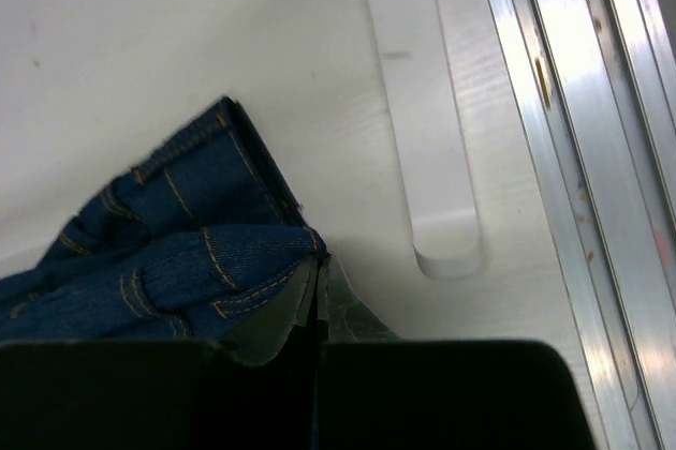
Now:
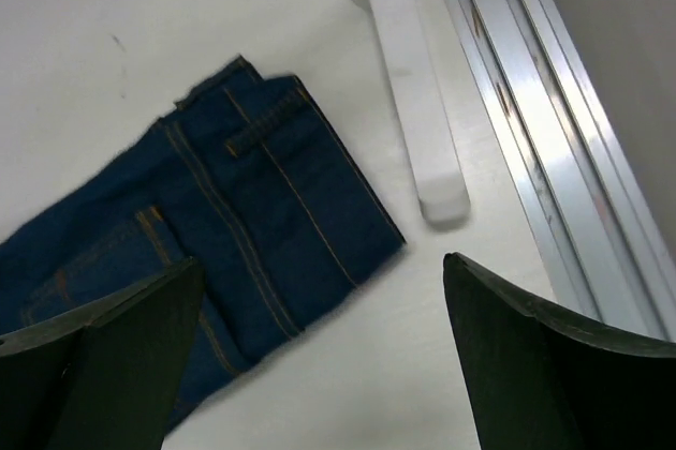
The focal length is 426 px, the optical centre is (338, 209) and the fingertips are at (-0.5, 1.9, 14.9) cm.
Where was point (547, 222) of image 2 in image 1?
[587, 264]
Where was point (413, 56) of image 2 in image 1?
[413, 28]
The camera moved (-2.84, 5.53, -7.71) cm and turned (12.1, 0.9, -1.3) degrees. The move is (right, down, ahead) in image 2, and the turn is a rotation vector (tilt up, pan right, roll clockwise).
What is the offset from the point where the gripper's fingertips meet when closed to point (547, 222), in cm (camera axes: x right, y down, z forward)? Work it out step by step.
Match in image 1: (587, 264)
Lens distortion: small
Corrected for the turn = (587, 264) rotated by (-12.1, -0.9, 1.3) degrees = (589, 364)
Shift in y = 364 - 222 = 142 px
Pixels from centre = 364 - 209 = 155 px
Depth = (focal length * move down - pixels from centre * move ahead) / shift = (426 * 5.53 - 155 * (-7.71)) / 142 = (2355.78 - (-1195.05)) / 142 = 3550.83 / 142 = 25.0 cm
Right of the camera ~ 12.5 cm
Down from the camera ~ 0.7 cm
From the fingertips = (right, down, depth) - fingertips = (12.5, 0.7, 25.0) - (-0.5, 1.9, 14.9) = (13.0, -1.2, 10.1) cm
Between the fingers? no
